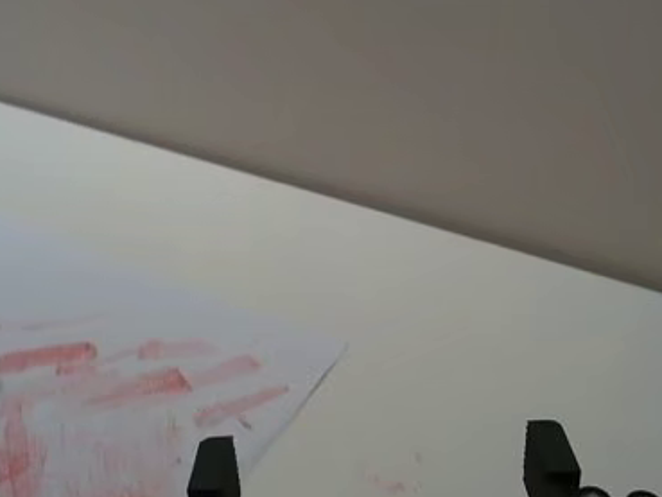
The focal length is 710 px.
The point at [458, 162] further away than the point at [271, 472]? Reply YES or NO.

YES.

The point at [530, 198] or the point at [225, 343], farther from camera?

The point at [530, 198].

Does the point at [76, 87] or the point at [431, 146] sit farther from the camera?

The point at [76, 87].

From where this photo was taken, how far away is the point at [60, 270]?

373 mm.

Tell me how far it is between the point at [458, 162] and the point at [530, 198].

48 mm.

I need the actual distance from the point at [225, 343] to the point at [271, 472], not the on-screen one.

78 mm.

